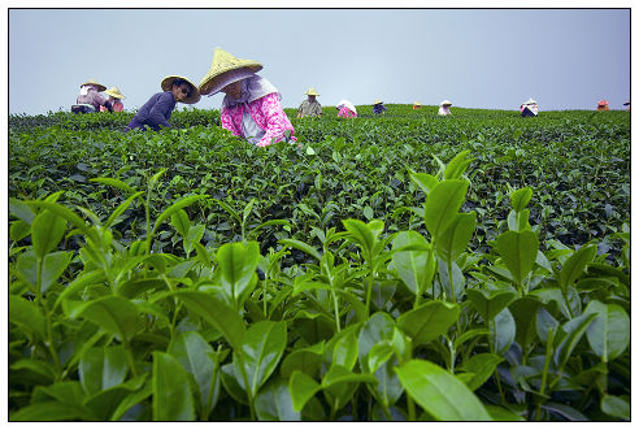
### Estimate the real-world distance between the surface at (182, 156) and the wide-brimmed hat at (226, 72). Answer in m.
Around 0.938 m.

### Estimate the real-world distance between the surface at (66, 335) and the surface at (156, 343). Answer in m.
Around 0.203 m.

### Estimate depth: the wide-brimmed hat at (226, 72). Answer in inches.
138.5 in, roughly.

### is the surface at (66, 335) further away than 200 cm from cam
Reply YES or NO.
NO

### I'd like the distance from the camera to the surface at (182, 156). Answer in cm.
I'd say 282.7 cm.

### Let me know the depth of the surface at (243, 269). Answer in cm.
Its depth is about 116.9 cm.

